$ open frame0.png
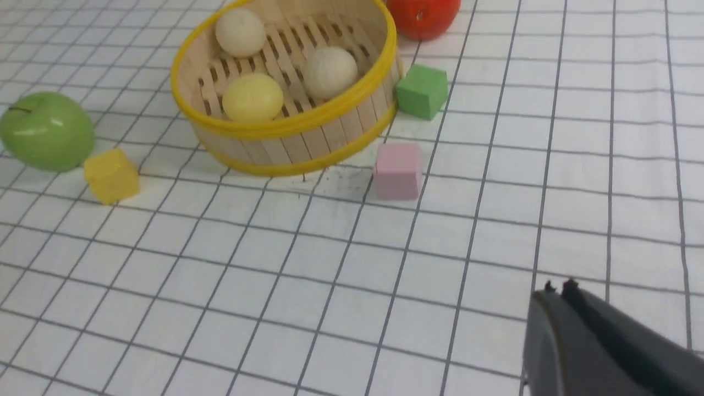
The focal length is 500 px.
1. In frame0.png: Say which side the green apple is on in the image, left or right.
Left
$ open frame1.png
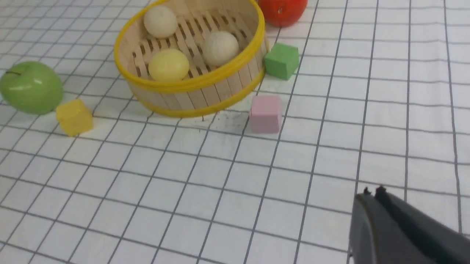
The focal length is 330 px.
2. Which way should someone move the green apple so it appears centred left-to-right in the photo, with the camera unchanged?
Right
